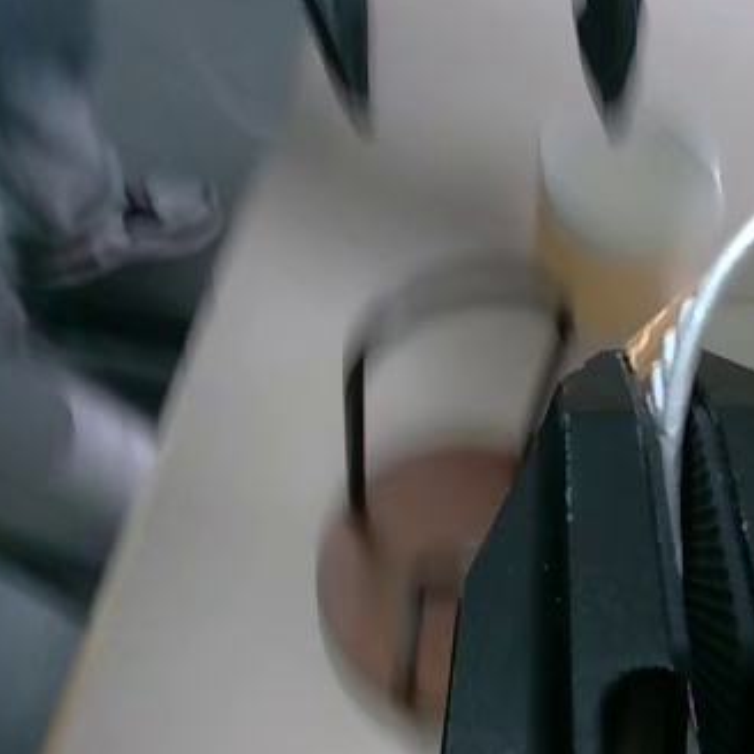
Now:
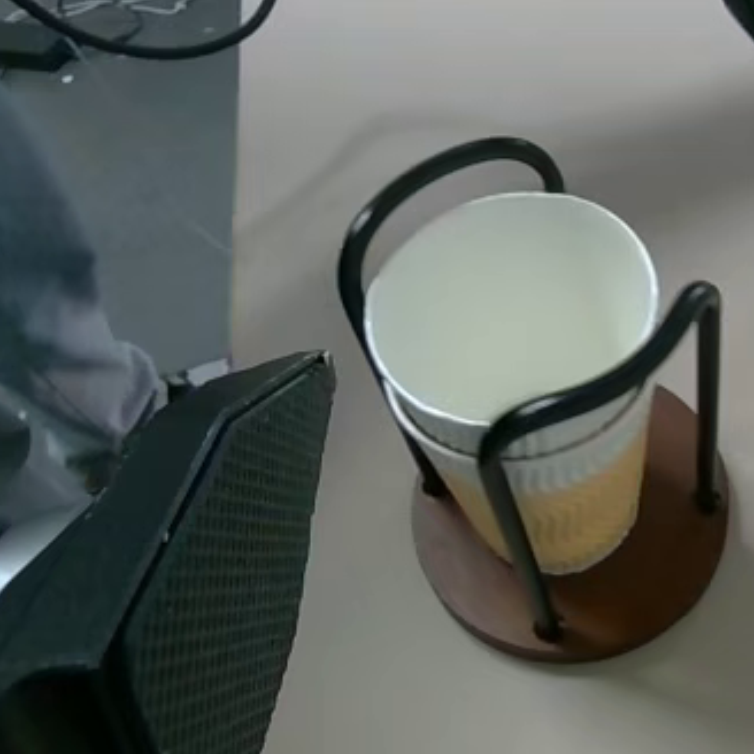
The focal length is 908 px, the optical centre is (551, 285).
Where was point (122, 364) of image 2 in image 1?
[89, 161]
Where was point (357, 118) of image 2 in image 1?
[411, 95]
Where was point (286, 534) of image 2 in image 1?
on the gripper
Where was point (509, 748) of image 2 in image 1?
out of view
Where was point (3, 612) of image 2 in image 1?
on the gripper
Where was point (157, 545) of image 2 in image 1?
on the gripper
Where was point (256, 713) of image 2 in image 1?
on the gripper
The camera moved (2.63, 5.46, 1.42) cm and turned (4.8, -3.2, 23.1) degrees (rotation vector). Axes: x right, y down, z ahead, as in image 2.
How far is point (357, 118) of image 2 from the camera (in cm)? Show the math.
Same point in image 1: (411, 95)
Lens distortion: small
With the camera's turn undone = (411, 95) rotated by (-4.8, 3.2, -23.1) degrees = (416, 231)
Disparity in y = 231 − 118 = 113 px
Pixels from centre = 231 − 285 = -54 px
Depth = (focal length × move down − pixels from centre × move ahead) / disparity = (908 × 5.46 − (-54) × 1.42) / 113 = (4957.68 − (-76.68)) / 113 = 5034.36 / 113 = 44.6 cm
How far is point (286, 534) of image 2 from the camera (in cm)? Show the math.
Same point in image 1: it moves with the camera, so can't triangulate
Estimated depth ≈ 8.5 cm
